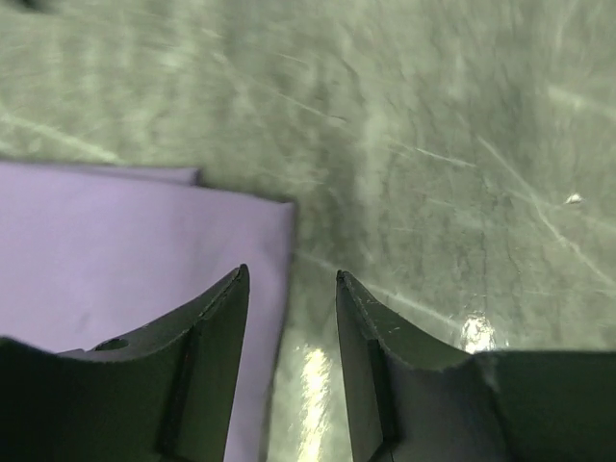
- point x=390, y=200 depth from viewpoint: 19.8 cm.
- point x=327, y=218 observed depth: 20.4 cm.
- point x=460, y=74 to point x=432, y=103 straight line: 2.0 cm.
